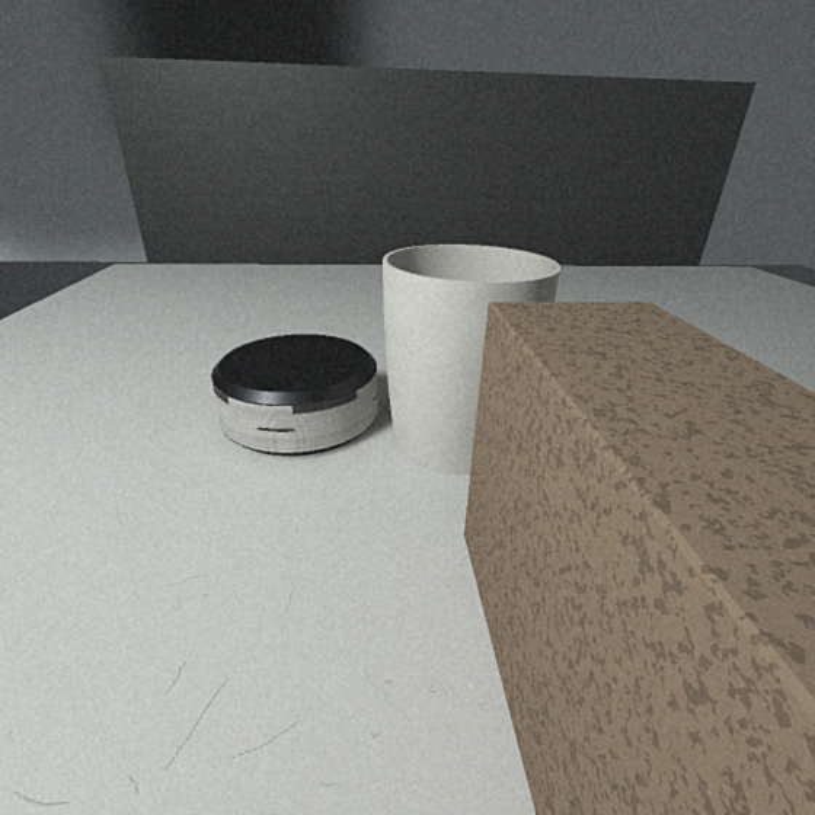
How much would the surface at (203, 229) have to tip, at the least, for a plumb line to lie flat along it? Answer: 0 deg
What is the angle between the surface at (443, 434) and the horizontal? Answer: 84 deg
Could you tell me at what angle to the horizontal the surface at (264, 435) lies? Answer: 90 deg
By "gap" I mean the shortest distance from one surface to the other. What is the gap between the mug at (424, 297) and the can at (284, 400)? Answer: 1 cm
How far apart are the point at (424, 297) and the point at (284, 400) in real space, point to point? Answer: 8 cm
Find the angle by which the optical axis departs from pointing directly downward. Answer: 61 deg
